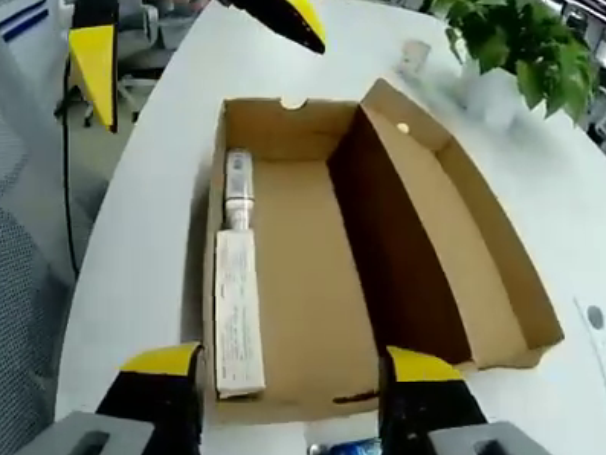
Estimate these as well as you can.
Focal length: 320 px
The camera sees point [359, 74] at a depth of 24.1in.
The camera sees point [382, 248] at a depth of 11.3in.
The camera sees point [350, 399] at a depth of 6.1in.
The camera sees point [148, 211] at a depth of 12.4in.
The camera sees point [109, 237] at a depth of 11.3in.
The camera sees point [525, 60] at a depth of 15.7in.
